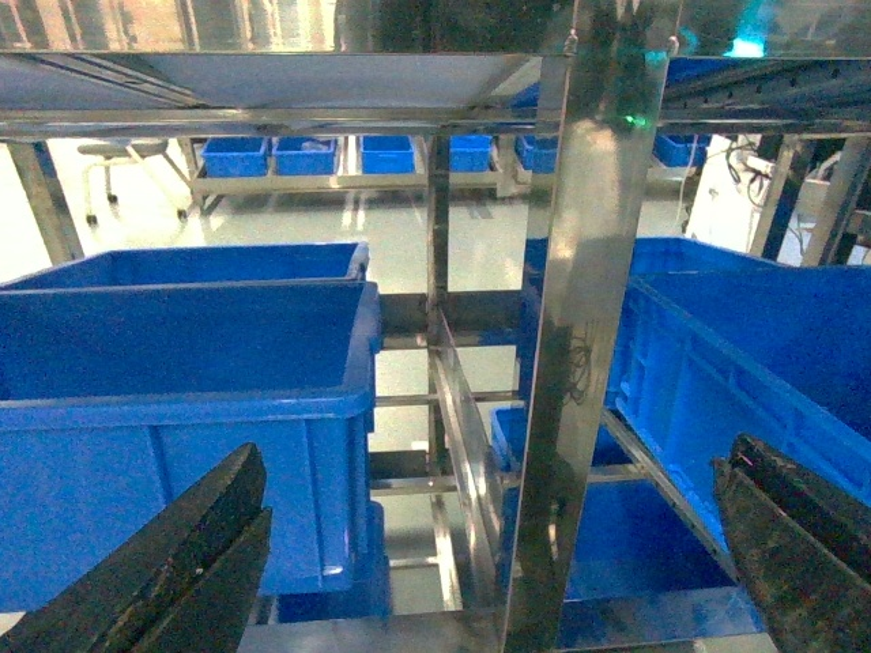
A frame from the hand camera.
Looking down the gripper's axis, the fingertips are behind the crate located at <110, 414> by 20 centimetres.
Taken left-right from the claw, the crate located at <110, 414> is located 22 centimetres left.
